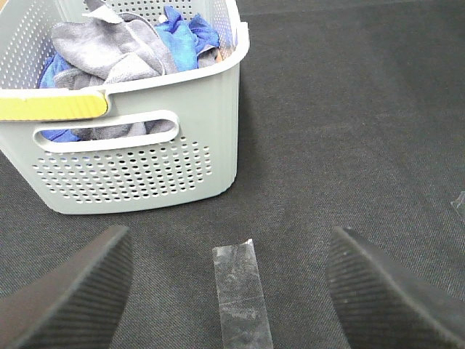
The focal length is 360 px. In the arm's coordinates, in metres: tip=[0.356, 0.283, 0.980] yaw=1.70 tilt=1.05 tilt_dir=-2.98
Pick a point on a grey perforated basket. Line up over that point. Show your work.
Grey perforated basket: pixel (146, 167)
Spot straight below the gripper: below the picture
Error right in the picture: about -0.089 m
Error up in the picture: about 0.169 m
Picture right, in the arm's axes = (cos(yaw), sin(yaw)) = (cos(1.70), sin(1.70)) = (-0.129, 0.992)
Picture up, in the arm's axes = (-sin(yaw), cos(yaw)) = (-0.992, -0.129)
Move = error right * picture right + error up * picture up = -0.089 * (-0.129, 0.992) + 0.169 * (-0.992, -0.129) = (-0.156, -0.110) m
Goal = tip + move = (0.356, 0.283) + (-0.156, -0.110) = (0.200, 0.173) m
Distance to move = sqrt((-0.156)^2 + (-0.110)^2) = 0.191 m
Lined up already (within 0.02 m)? 0.191 >= 0.02, so no
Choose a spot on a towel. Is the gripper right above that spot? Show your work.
Towel: pixel (110, 47)
Spot straight below the gripper: below the picture
Error right in the picture: about -0.153 m
Error up in the picture: about 0.337 m
Picture right, in the arm's axes = (cos(yaw), sin(yaw)) = (cos(1.70), sin(1.70)) = (-0.129, 0.992)
Picture up, in the arm's axes = (-sin(yaw), cos(yaw)) = (-0.992, -0.129)
Move = error right * picture right + error up * picture up = -0.153 * (-0.129, 0.992) + 0.337 * (-0.992, -0.129) = (-0.315, -0.195) m
Goal = tip + move = (0.356, 0.283) + (-0.315, -0.195) = (0.041, 0.088) m
Distance to move = sqrt((-0.315)^2 + (-0.195)^2) = 0.370 m
Lined up (within 0.02 m)? 0.370 >= 0.02, so no
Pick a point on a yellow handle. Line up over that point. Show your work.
Yellow handle: pixel (54, 107)
Spot straight below the gripper: below the picture
Error right in the picture: about -0.135 m
Error up in the picture: about 0.153 m
Picture right, in the arm's axes = (cos(yaw), sin(yaw)) = (cos(1.70), sin(1.70)) = (-0.129, 0.992)
Picture up, in the arm's axes = (-sin(yaw), cos(yaw)) = (-0.992, -0.129)
Move = error right * picture right + error up * picture up = -0.135 * (-0.129, 0.992) + 0.153 * (-0.992, -0.129) = (-0.134, -0.154) m
Goal = tip + move = (0.356, 0.283) + (-0.134, -0.154) = (0.222, 0.129) m
Distance to move = sqrt((-0.134)^2 + (-0.154)^2) = 0.204 m
Lined up already (within 0.02 m)? 0.204 >= 0.02, so no
